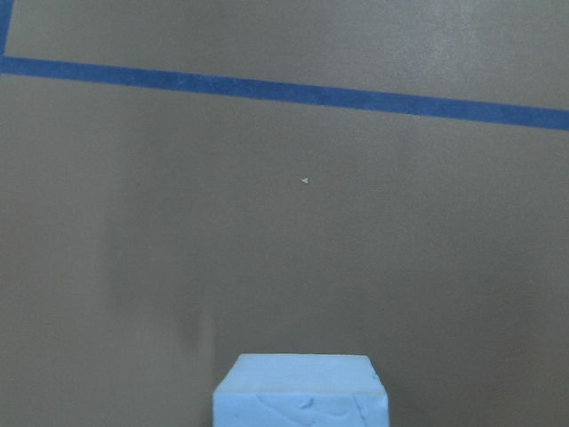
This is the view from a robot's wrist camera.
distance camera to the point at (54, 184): 0.22 m
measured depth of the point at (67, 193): 0.22 m
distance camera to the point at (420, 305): 0.20 m
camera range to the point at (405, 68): 0.21 m
